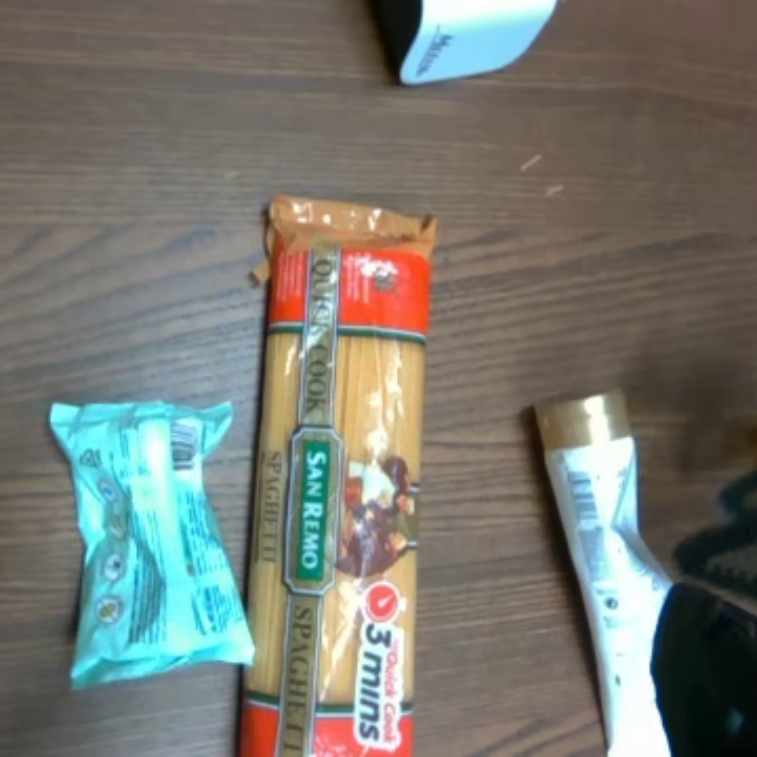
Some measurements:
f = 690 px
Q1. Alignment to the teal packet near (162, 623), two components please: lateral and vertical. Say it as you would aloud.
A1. Left five centimetres / down sixteen centimetres

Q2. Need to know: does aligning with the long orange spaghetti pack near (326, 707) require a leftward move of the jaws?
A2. No

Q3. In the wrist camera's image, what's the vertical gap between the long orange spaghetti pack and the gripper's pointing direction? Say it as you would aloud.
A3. Down twenty centimetres

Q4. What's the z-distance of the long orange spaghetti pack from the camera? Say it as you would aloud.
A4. Thirty-one centimetres

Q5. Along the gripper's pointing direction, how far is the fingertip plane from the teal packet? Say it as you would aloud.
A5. Sixteen centimetres

